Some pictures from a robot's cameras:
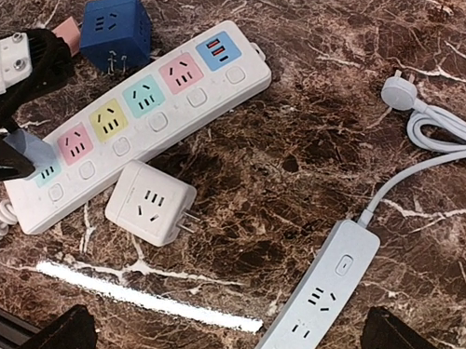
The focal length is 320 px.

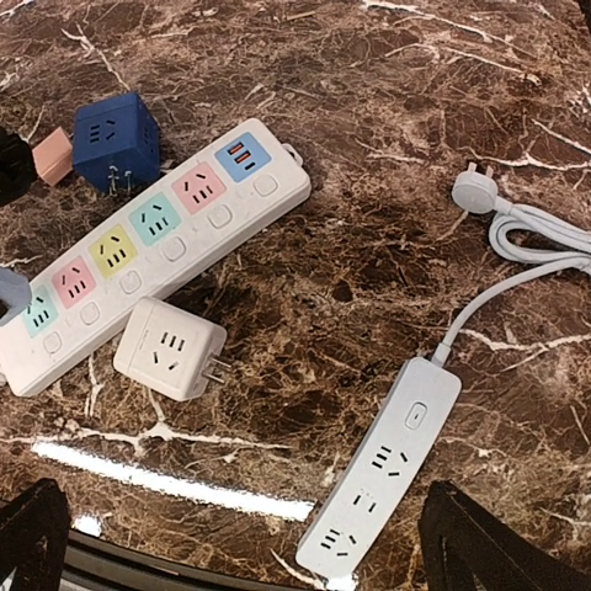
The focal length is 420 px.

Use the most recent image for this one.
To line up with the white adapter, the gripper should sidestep left.
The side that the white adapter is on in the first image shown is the left.
